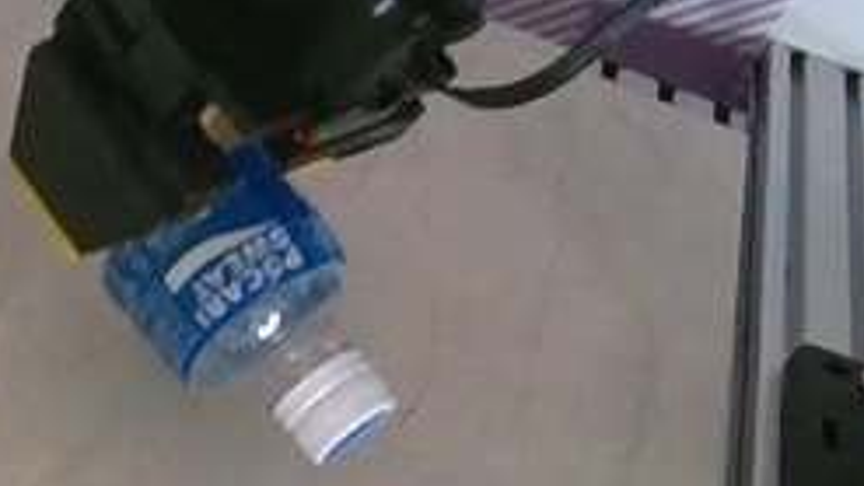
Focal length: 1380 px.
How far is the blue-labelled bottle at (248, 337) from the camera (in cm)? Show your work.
Actual span ≈ 5.5 cm
Edge pixels: (189, 382), (340, 268)
Span in the image = √((340 − 189)² + (382 − 268)²) = 189 px
Distance = focal length × actual span / span in the image = 1380 × 5.5 / 189 = 40.2 cm
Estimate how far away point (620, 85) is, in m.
0.640
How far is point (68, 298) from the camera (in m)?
0.474
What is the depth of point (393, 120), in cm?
39.2
